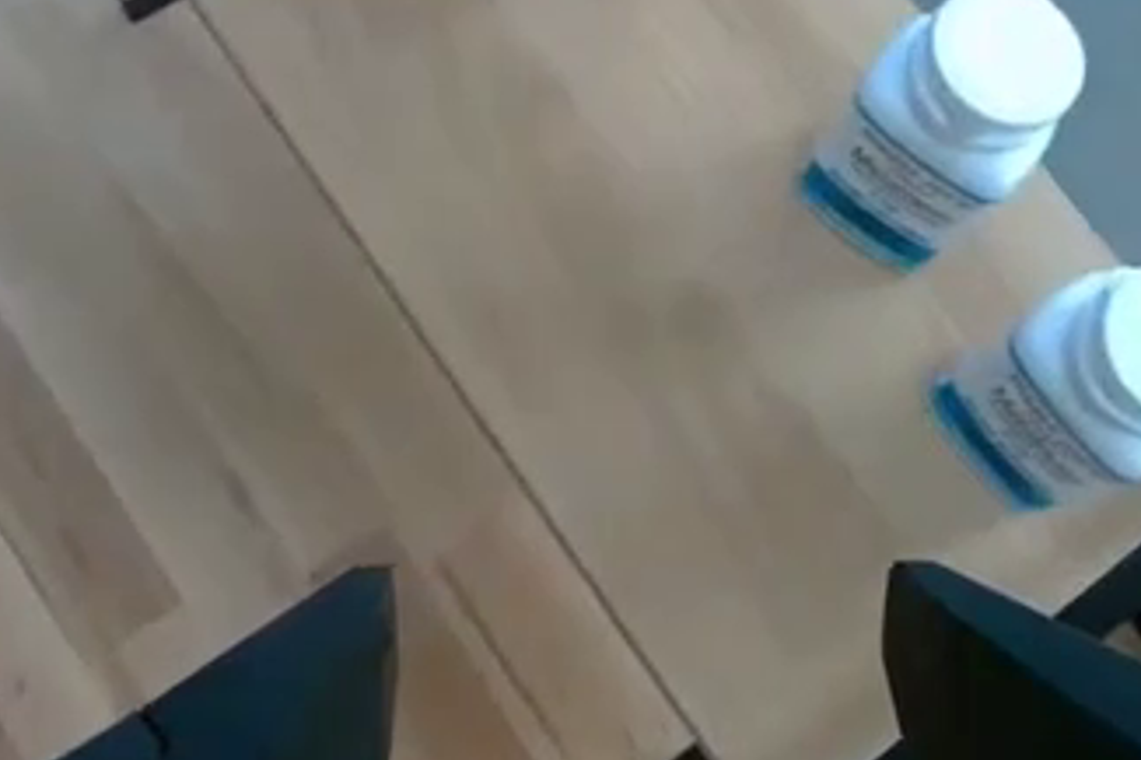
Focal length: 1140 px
<question>Quick one: the white bottle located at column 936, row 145 narrower than 3 inches? Reply YES or NO.</question>
<answer>YES</answer>
<question>Tell me which way the white bottle should move sideways to be centred in the frame.</question>
<answer>Left</answer>
